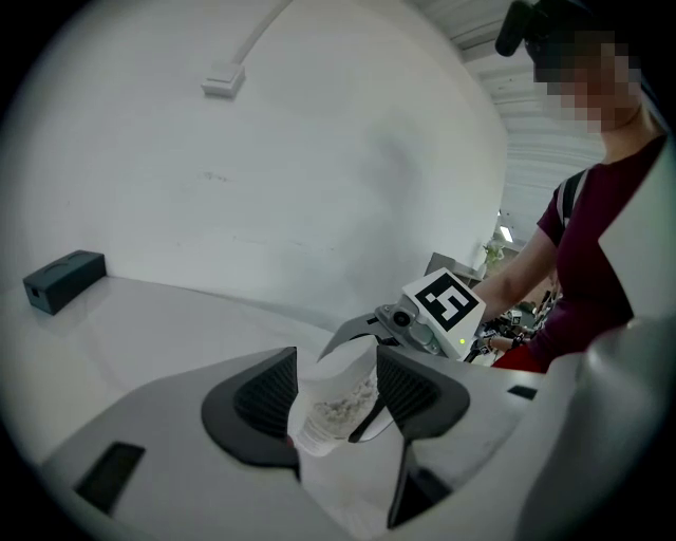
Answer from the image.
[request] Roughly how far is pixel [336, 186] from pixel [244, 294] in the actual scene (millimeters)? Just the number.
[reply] 436
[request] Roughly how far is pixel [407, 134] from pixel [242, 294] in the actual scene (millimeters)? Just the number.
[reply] 821
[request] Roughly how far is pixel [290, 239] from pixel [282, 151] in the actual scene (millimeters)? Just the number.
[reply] 248
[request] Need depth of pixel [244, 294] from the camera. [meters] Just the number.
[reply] 0.451
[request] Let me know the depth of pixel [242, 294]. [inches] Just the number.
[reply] 17.7
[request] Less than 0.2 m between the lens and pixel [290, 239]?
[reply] Nope
